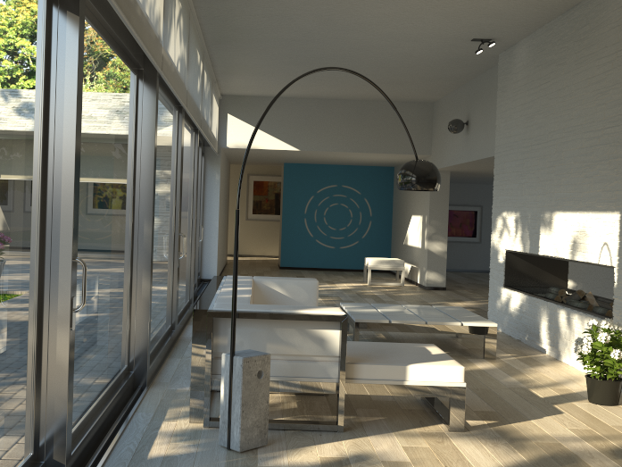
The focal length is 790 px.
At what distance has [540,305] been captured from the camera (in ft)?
24.6

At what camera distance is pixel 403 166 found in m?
5.09

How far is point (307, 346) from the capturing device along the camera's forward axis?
4440 millimetres

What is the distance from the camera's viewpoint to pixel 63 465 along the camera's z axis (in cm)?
331

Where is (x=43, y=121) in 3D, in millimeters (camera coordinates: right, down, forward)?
(-1109, -463, 3217)

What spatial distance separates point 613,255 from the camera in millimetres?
6021

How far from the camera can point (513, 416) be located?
4941 millimetres

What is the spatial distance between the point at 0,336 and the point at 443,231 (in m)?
10.8

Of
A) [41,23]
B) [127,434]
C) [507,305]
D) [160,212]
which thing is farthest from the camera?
[507,305]

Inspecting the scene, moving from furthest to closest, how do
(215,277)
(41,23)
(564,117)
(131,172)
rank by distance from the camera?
(564,117), (215,277), (131,172), (41,23)

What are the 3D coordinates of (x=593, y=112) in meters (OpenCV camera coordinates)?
(2.26, -0.97, 6.47)

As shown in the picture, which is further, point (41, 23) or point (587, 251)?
point (587, 251)

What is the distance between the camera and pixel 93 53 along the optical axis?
148 inches

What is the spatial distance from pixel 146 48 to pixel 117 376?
1974 millimetres

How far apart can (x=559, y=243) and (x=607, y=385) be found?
2.00 metres

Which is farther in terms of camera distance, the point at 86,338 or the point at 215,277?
the point at 215,277

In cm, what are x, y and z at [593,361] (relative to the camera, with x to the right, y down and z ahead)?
(189, 86, 545)

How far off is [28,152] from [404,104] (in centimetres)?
1043

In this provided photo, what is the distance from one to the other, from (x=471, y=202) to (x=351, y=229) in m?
3.05

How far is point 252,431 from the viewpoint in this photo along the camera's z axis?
397 cm

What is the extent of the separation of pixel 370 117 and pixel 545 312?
6265mm

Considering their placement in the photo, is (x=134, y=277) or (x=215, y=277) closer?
(x=134, y=277)

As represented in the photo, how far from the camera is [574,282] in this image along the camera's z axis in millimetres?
11967
